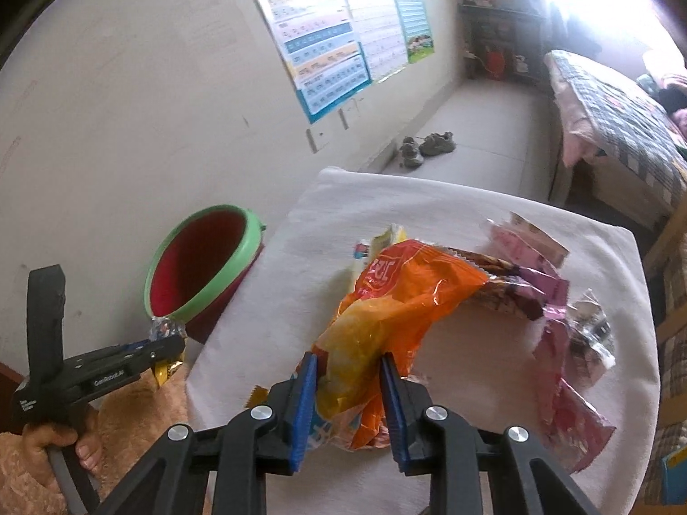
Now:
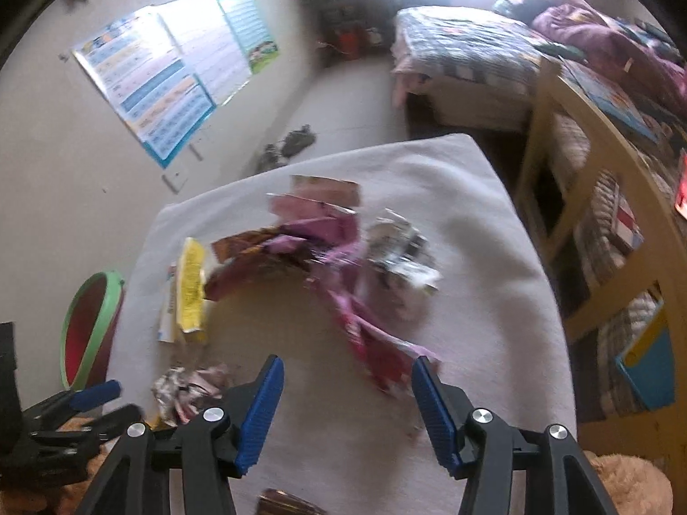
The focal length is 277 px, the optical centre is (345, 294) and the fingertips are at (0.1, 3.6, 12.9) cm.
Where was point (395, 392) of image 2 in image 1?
[562, 440]
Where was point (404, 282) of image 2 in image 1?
[598, 359]
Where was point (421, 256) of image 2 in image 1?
[605, 341]
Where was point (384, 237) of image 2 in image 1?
[589, 315]
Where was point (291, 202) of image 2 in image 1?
[512, 240]
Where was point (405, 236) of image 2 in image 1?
[597, 318]
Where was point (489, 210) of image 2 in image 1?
[642, 315]
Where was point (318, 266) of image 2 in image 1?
[555, 324]
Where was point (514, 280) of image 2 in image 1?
[643, 378]
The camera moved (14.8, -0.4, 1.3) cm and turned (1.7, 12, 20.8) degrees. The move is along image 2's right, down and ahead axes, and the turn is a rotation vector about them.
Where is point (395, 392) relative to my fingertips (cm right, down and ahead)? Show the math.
Same point in image 1: (562, 440)
Lens distortion: too large to triangulate
Estimated depth ≈ 18.3 cm
Right of the camera ≈ 3.5 cm
Down from the camera ≈ 6.8 cm
From the fingertips = (right, down, depth) − fingertips = (3.5, 6.8, 18.3) − (0.1, 3.6, 12.9) = (3.4, 3.2, 5.4) cm
Between the fingers? no
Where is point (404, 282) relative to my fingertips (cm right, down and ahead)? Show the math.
Same point in image 1: (598, 359)
Lens distortion: too large to triangulate
Estimated depth ≈ 18.9 cm
Right of the camera = (x − centre x) × depth / focal length = (404 − 345) × 18.9 / 277 = 4.0 cm
Down from the camera = (y − centre y) × depth / focal length = (282 − 294) × 18.9 / 277 = -0.8 cm
From the fingertips = (right, down, depth) − fingertips = (4.0, -0.8, 18.9) − (0.1, 3.6, 12.9) = (3.9, -4.4, 6.0) cm
Between the fingers? no
